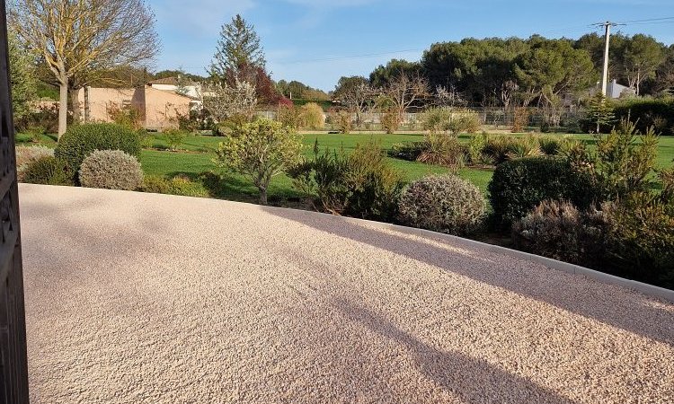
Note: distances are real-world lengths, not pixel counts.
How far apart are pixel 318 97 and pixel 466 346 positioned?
69.7 m

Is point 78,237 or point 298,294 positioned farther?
point 78,237

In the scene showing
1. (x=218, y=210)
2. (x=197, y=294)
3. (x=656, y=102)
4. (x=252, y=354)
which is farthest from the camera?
(x=656, y=102)

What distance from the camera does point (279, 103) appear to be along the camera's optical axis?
4328 centimetres

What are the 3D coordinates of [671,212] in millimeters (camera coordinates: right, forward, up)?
(3318, 5633, -102)

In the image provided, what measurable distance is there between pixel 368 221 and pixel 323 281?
2838 millimetres

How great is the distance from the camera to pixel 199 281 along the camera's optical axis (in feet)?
17.9

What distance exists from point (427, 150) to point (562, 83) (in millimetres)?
45686

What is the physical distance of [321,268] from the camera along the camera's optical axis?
5.92 metres

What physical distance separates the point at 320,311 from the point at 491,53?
2456 inches

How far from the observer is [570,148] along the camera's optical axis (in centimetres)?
768

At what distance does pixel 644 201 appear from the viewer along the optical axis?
19.2 ft

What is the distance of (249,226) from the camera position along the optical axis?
26.3 ft

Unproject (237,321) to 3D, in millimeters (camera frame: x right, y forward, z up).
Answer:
(-762, 4359, -920)

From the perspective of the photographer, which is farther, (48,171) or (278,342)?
(48,171)

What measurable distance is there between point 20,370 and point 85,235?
6016 mm

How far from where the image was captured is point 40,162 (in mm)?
12695

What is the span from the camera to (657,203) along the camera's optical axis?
19.5 ft

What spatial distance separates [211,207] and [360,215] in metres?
2.52

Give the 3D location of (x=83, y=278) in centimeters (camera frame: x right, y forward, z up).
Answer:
(-249, 557, -75)

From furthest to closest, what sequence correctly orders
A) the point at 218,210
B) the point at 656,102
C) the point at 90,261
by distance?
the point at 656,102
the point at 218,210
the point at 90,261

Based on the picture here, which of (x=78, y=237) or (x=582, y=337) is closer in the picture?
(x=582, y=337)

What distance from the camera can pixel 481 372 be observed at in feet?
11.4
